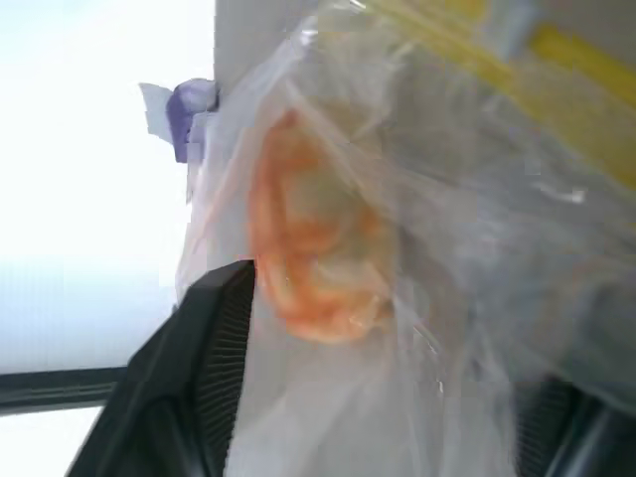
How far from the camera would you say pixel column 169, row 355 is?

roughly 6.4cm

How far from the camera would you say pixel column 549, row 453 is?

roughly 6.8cm

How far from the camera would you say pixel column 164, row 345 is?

roughly 6.6cm

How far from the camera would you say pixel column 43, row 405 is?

roughly 69.5cm

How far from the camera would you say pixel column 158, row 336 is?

roughly 7.0cm

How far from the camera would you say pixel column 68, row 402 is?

roughly 70.9cm

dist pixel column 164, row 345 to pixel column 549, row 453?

roughly 7.0cm

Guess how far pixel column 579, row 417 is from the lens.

roughly 6.5cm

